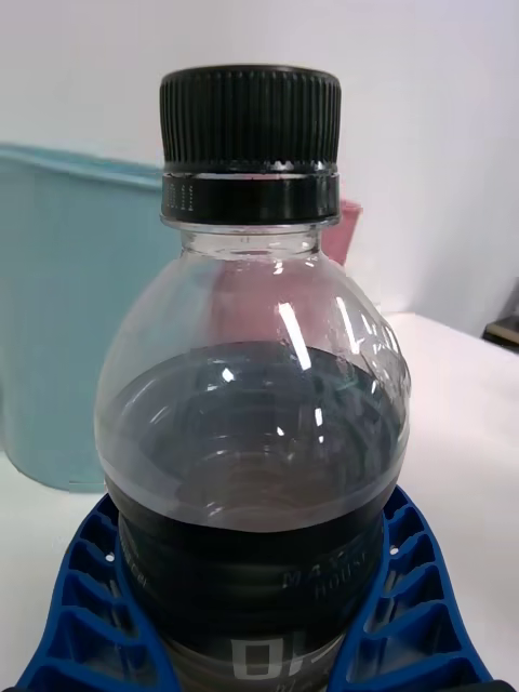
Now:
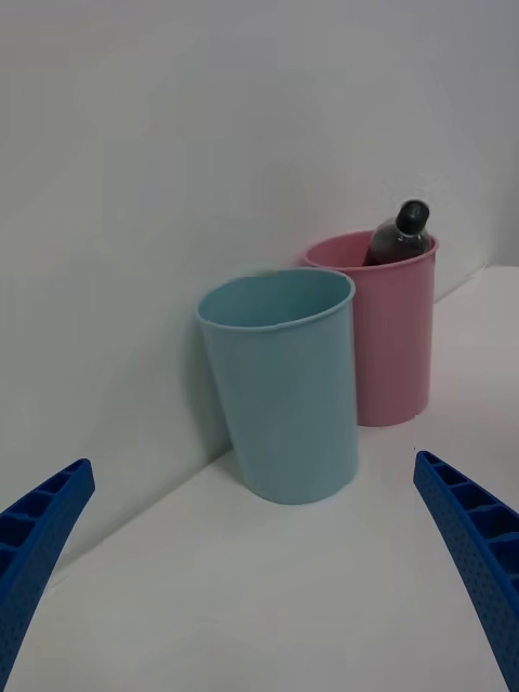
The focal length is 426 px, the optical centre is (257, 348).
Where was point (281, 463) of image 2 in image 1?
[47, 427]
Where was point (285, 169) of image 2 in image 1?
[205, 53]
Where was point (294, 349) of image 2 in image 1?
[99, 234]
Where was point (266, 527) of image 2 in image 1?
out of view
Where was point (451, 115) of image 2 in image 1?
[414, 125]
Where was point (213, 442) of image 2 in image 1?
out of view
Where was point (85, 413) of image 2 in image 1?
out of view
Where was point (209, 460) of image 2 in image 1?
out of view
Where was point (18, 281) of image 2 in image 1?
out of view
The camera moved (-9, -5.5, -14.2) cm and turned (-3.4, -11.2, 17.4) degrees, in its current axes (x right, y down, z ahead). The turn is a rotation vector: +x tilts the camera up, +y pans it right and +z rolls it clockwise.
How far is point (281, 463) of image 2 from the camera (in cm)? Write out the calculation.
Same point in image 1: (47, 427)
Lens distortion: small
With the camera's turn undone = (47, 427) rotated by (3.4, 11.2, -17.4) degrees = (169, 440)
Parallax in x = 169 − 281 = -112 px
Pixels from centre = 169 − 257 = -88 px
Depth = (focal length × move right − pixels from centre × move ahead) / parallax = (426 × (-9) − (-88) × (-14.2)) / (-112) = (-3834 − 1249.6) / (-112) = -5083.6 / (-112) = 45.4 cm
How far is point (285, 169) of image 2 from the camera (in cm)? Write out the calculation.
Same point in image 1: (205, 53)
Lens distortion: small
With the camera's turn undone = (205, 53) rotated by (3.4, 11.2, -17.4) degrees = (196, 40)
Parallax in y = 40 − 169 = -129 px
Pixels from centre = 40 − 348 = -308 px
Depth = (focal length × move down − pixels from centre × move ahead) / parallax = (426 × (-5.5) − (-308) × (-14.2)) / (-129) = (-2343 − 4373.6) / (-129) = -6716.6 / (-129) = 52.1 cm
